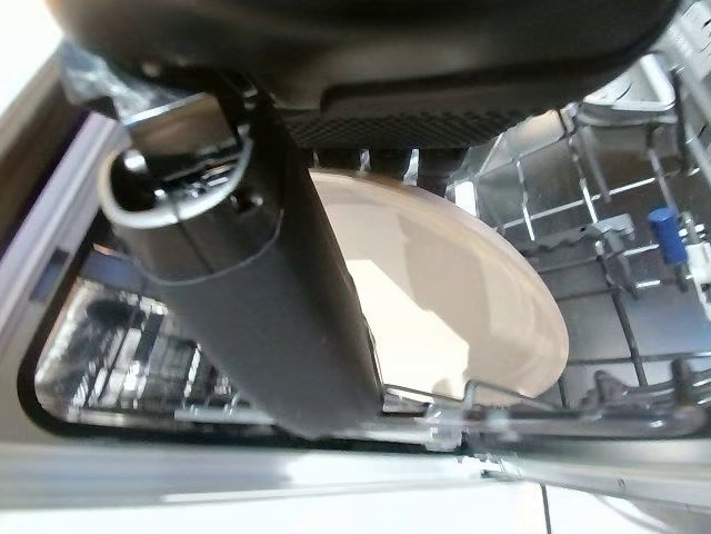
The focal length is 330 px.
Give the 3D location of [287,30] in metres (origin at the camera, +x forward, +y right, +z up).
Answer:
(0.042, -0.009, 0.031)

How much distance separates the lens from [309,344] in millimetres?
71

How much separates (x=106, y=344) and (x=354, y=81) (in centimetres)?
22.4

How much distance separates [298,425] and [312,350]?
0.03 m

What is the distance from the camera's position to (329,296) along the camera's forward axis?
7.0cm

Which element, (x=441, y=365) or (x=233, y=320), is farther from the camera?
(x=441, y=365)

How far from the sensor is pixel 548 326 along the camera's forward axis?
159 mm

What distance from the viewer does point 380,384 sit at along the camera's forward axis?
0.10 meters

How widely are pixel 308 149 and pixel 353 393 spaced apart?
0.07 meters

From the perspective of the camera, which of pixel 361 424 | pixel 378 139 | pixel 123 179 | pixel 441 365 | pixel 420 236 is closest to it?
pixel 123 179

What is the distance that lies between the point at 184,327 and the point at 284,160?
0.04 m

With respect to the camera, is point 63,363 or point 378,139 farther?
point 63,363

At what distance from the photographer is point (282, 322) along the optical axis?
2.58 inches

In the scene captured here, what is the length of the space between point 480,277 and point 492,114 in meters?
0.10

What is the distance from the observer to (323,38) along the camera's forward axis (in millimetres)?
44

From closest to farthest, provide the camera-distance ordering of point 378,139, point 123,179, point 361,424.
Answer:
point 123,179 < point 378,139 < point 361,424

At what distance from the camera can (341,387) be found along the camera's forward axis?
0.09 metres

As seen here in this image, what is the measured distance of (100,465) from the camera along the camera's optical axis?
0.17 meters

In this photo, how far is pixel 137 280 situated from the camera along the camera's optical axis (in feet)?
0.72

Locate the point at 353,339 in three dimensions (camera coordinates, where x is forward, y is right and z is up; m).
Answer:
(0.080, 0.000, -0.015)

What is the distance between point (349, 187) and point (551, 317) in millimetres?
109

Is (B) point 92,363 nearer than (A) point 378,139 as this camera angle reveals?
No

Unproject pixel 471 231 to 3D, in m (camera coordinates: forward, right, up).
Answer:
(0.126, 0.043, 0.017)
